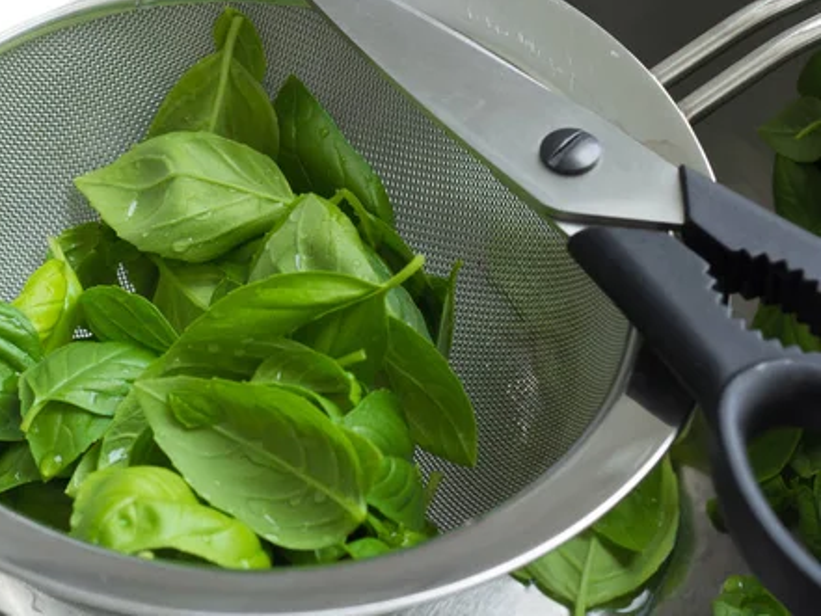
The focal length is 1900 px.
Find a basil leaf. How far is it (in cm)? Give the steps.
Position in the image: (282, 304)
Opposite edges: (170, 350), (419, 267)
Size in pixels = sqrt((419 - 170)**2 + (350 - 267)**2) = 262 px
Real size ~ 5.1 cm
Distance from the camera = focal length * real size / size in pixels = 1900 * 5.1 / 262 = 37.0 cm
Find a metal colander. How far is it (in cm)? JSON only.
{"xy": [101, 107], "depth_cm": 44.3}
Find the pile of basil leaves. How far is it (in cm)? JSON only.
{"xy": [215, 345], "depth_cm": 37.5}
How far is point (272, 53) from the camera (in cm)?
44.0
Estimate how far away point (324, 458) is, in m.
0.35
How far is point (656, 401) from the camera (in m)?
0.35
